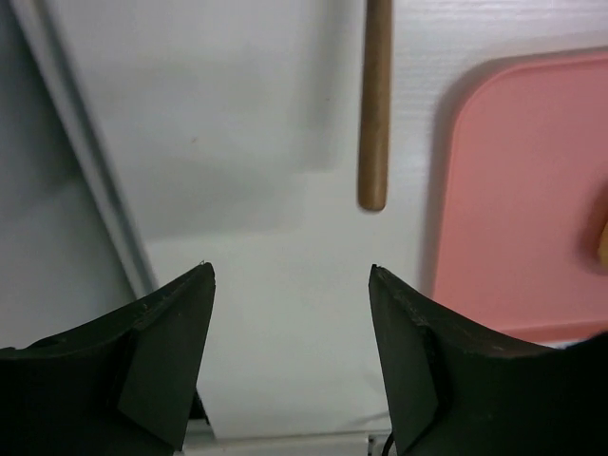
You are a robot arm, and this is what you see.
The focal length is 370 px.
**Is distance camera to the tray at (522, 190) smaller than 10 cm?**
no

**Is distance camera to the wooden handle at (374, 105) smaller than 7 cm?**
no

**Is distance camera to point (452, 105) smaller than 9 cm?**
no

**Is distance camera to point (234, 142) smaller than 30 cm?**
yes

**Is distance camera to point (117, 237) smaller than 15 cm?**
no

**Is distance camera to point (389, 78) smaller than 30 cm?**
yes

